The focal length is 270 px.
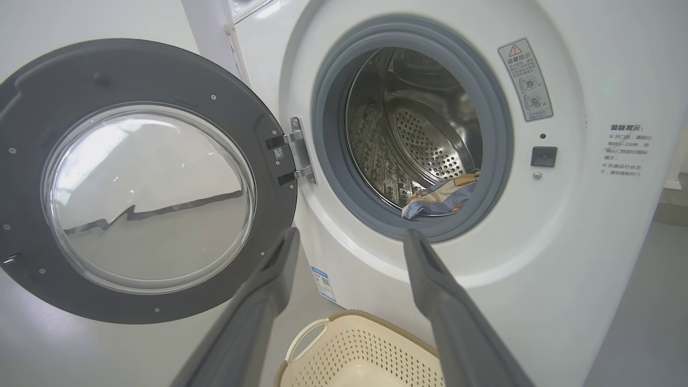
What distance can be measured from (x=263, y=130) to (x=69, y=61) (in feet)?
0.87

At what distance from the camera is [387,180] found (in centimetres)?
71.4

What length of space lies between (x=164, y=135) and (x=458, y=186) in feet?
1.68

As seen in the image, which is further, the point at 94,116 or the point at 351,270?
the point at 351,270

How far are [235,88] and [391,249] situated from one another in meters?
0.39

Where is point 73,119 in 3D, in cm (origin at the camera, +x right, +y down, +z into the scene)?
(-36.3, -13.0, 34.3)

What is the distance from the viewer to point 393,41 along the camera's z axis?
0.32 meters

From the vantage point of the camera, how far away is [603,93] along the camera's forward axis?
21.1 cm

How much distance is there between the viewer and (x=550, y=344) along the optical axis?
35.5cm

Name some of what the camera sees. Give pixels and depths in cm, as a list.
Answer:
- basket [355, 344]: 58.8 cm

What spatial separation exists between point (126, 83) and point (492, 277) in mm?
582

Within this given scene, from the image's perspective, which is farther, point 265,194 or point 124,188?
point 265,194

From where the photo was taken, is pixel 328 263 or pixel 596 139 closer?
pixel 596 139

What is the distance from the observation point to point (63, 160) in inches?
13.63

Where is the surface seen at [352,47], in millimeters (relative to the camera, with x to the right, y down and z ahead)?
(14, -233, 362)

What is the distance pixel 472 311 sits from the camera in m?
0.07

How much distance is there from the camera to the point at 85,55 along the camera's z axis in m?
0.33

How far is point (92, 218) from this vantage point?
1.210ft
